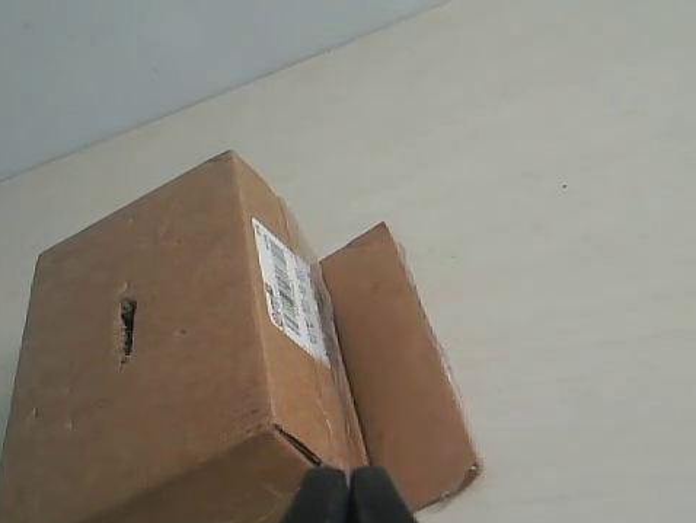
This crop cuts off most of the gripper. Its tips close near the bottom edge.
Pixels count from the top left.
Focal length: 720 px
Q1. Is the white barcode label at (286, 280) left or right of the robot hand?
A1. left

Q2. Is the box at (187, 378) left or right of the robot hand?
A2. left

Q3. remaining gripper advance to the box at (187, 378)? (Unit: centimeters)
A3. 16.7 centimeters

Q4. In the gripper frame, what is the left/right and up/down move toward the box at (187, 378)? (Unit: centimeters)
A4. 6.2 centimeters to the left, then 5.2 centimeters down

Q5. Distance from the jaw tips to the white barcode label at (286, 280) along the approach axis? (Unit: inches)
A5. 9.0 inches

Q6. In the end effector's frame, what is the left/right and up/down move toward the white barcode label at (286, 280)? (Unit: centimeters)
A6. 2.5 centimeters to the left, then 2.9 centimeters down

